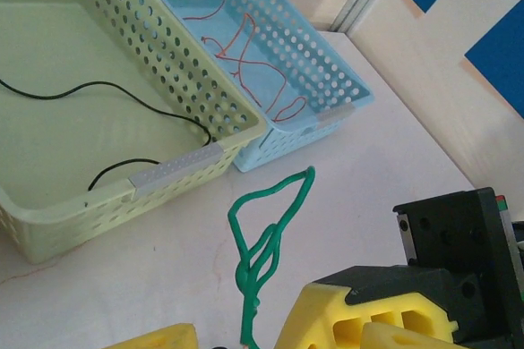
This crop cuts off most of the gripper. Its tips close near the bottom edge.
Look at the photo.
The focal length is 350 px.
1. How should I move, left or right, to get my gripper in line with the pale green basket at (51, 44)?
left
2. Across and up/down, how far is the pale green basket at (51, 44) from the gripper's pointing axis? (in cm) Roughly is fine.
left by 23 / up by 7
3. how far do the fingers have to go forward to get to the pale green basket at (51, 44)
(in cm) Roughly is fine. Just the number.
31
